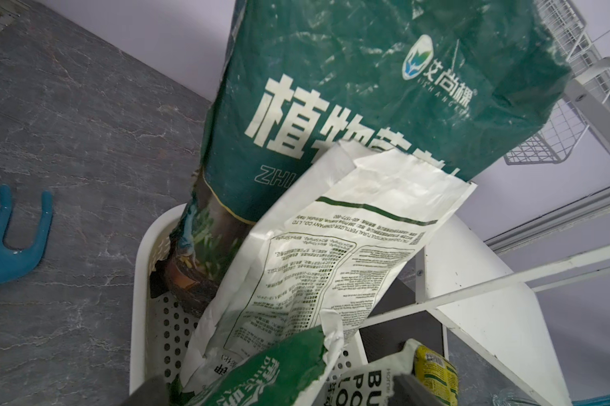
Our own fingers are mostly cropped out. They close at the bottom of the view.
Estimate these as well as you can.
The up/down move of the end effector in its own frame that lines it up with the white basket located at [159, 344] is 13.4 cm down.
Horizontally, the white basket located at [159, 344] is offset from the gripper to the left.
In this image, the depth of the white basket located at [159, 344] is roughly 28.3 cm.
